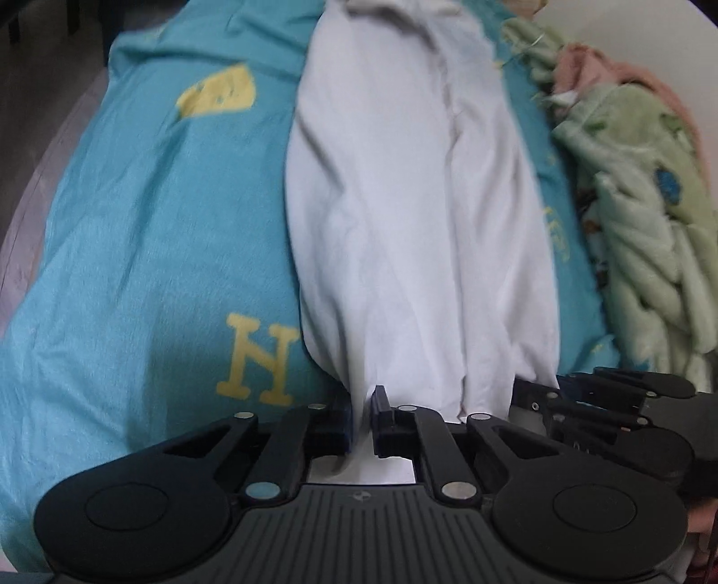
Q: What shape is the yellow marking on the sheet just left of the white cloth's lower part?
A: Like a capital letter N
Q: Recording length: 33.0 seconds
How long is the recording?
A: The recording is 33.0 seconds long.
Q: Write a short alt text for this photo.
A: Black grippers at the lower end of a white cloth spread on a teal sheet.
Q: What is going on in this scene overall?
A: A black gripper is reaching over a white piece of clothing or cloth laid on a teal sheet with yellow markings. A second black gripper is at the right side of the cloth, and a heap of green and pink fabric lies at the upper right.
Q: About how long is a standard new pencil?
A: About 19 cm (7.5 inches)
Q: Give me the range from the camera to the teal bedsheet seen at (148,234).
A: 6.4 inches
